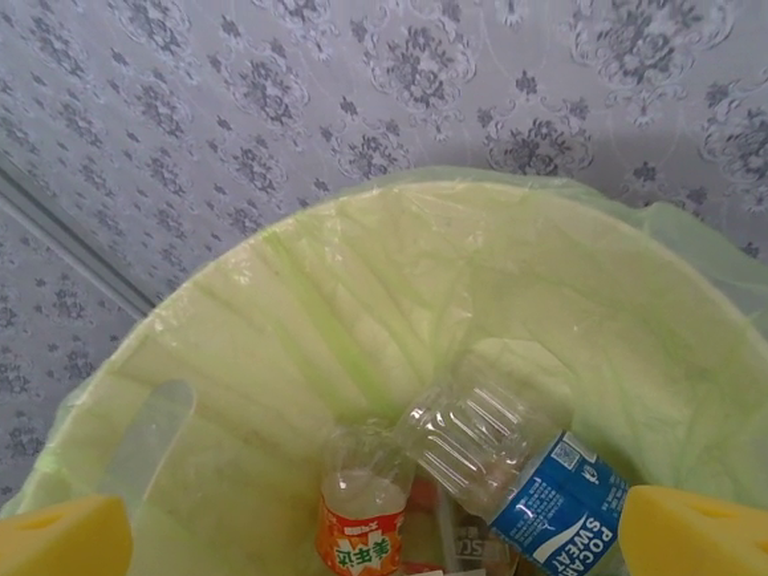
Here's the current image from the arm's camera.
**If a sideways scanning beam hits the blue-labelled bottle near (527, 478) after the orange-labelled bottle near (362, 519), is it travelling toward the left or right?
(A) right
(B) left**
(A) right

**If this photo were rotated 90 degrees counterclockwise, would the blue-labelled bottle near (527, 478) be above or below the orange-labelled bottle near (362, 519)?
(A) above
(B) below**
(A) above

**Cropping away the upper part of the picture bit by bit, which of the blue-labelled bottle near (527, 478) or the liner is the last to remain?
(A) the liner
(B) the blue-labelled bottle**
(B) the blue-labelled bottle

